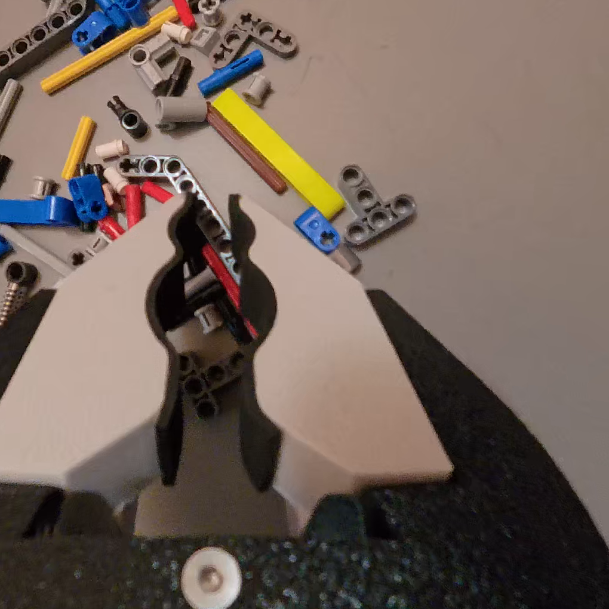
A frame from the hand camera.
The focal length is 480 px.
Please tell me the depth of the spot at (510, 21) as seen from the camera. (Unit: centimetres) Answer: 16.1 cm
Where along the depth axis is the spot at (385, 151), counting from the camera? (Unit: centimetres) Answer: 16.0 cm
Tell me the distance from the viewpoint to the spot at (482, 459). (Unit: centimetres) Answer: 7.5 cm
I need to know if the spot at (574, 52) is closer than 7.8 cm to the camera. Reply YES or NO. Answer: NO
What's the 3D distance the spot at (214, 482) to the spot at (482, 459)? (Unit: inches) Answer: 4.1 in
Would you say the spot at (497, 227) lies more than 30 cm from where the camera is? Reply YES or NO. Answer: NO
